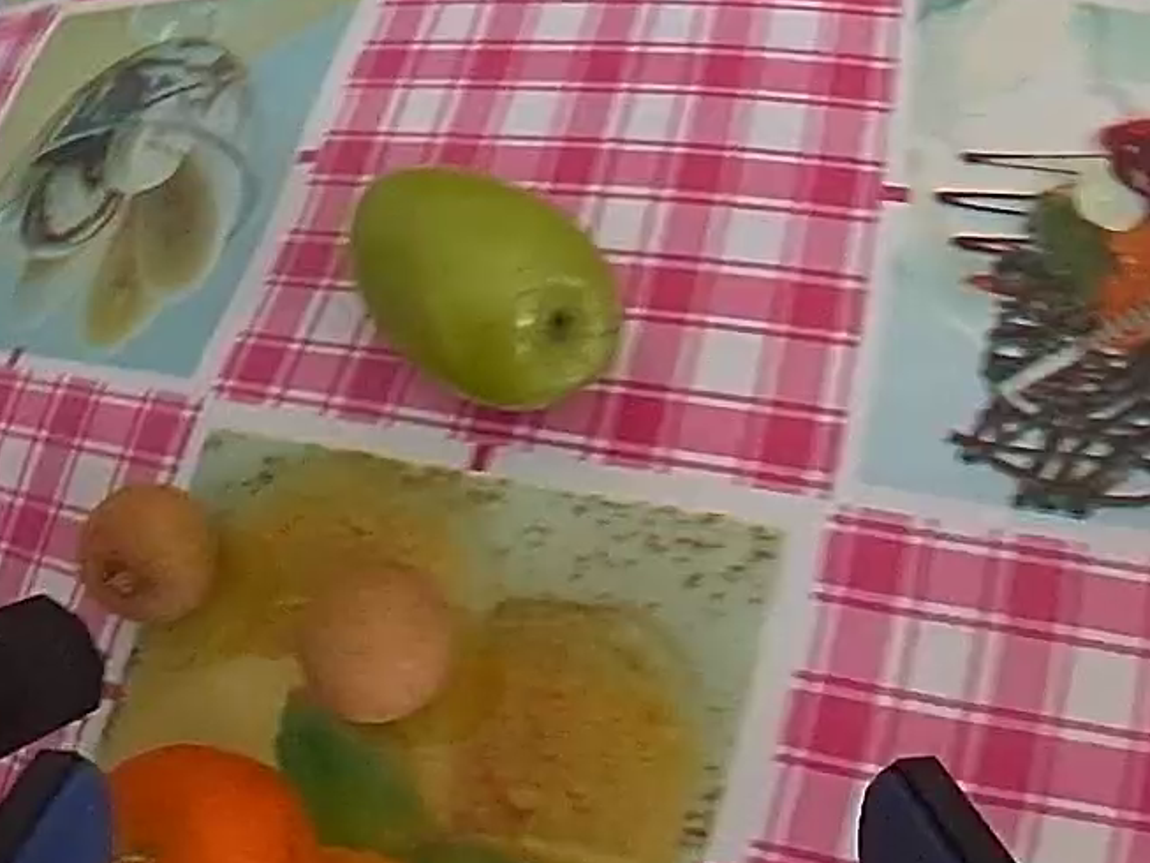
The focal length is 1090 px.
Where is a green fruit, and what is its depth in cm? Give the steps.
Location: (471, 268)
Edges: (443, 383), (521, 189)
Apparent size = sqrt((521 - 443)^2 + (383 - 189)^2) = 209 px
Physical size: about 3.5 cm
Depth = focal length * physical size / apparent size = 1090 * 3.5 / 209 = 18.3 cm
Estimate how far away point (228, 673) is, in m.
0.192
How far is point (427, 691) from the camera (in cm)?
16.6
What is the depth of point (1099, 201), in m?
0.173
